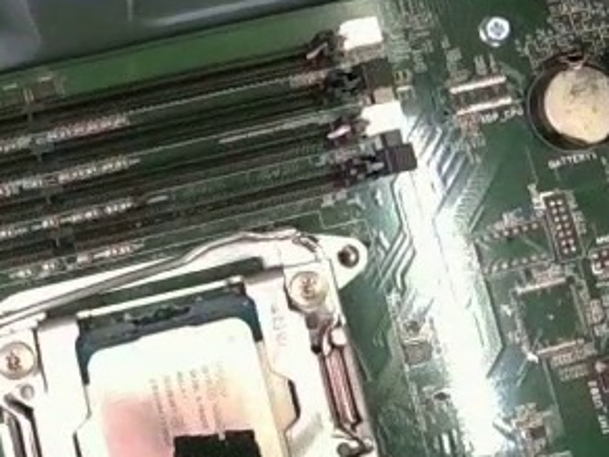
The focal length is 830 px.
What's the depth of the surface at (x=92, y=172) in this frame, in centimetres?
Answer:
Approximately 19.3 cm.
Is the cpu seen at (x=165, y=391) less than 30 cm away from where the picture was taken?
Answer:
Yep.
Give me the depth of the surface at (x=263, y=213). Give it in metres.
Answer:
Approximately 0.202 m.
